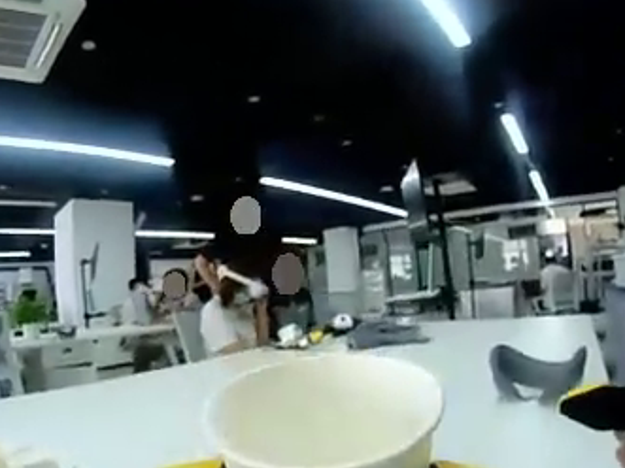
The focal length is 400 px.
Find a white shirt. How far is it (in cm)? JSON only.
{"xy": [221, 325], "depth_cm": 177.9}
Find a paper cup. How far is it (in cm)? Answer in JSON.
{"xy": [323, 434], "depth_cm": 12.9}
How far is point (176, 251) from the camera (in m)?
5.243
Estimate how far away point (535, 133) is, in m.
3.947
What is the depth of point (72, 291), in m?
4.102
